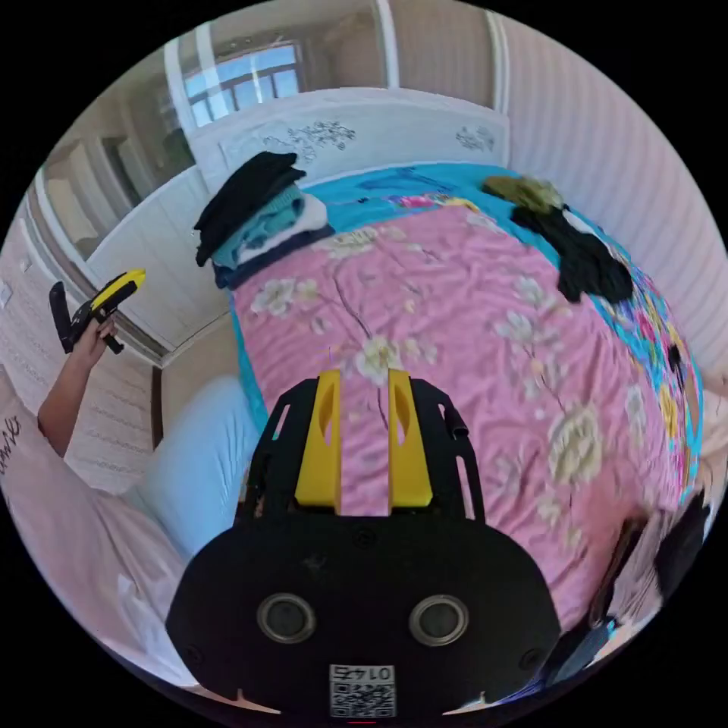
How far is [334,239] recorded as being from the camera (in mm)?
538

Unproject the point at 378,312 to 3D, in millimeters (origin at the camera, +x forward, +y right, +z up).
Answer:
(390, 31, 112)

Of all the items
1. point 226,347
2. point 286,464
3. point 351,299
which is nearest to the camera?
point 286,464

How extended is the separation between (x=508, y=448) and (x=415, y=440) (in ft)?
0.97

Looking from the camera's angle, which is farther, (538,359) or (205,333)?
(205,333)

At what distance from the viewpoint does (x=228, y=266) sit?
409 mm

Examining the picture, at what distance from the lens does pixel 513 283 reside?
1.328 feet

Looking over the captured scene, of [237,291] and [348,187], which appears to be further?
[348,187]

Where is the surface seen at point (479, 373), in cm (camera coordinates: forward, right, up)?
(32.3, 19.7, -0.3)

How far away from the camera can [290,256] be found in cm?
50.8

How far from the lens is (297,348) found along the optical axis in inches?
14.75

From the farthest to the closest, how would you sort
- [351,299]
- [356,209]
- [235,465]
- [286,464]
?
[356,209] → [351,299] → [235,465] → [286,464]

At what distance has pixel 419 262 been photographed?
449 mm

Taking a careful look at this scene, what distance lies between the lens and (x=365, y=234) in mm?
540

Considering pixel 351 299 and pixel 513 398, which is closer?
pixel 513 398

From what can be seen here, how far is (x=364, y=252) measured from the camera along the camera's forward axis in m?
0.49

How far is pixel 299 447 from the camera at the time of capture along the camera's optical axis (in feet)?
0.24

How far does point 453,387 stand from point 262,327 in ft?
1.26

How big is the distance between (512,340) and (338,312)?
13.51 inches

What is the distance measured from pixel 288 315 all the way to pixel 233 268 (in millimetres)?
217

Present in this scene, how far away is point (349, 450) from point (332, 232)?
0.59 metres

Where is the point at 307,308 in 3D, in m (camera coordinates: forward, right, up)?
(0.415, -0.111, 0.129)

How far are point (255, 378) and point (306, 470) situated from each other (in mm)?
361
